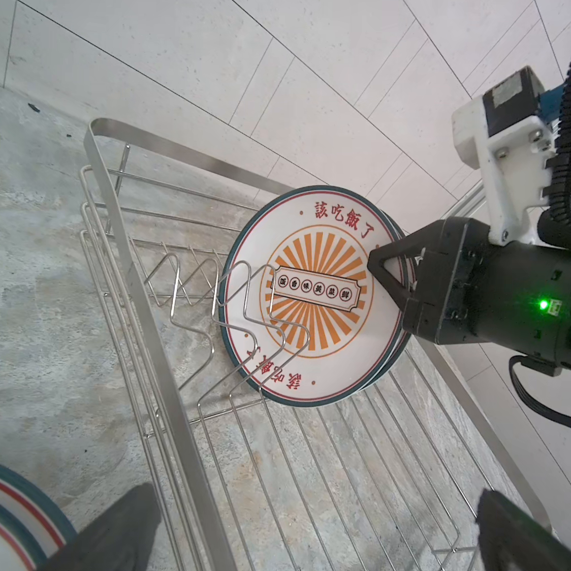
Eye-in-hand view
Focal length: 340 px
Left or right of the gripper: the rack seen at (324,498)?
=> right
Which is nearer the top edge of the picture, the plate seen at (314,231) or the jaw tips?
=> the plate seen at (314,231)
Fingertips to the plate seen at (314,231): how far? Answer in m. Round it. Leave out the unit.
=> 0.25
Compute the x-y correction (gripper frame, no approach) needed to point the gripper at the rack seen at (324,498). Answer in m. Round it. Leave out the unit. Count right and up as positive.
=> 0.01, -0.20
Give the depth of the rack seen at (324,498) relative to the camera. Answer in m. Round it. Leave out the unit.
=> 0.31
